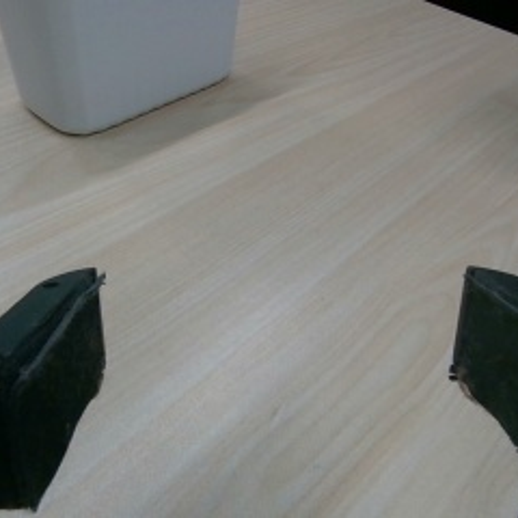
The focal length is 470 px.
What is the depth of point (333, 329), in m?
0.202
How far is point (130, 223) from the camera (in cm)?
23.2
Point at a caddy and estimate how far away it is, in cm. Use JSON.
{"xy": [121, 55], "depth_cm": 25.6}
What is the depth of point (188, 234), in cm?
23.2
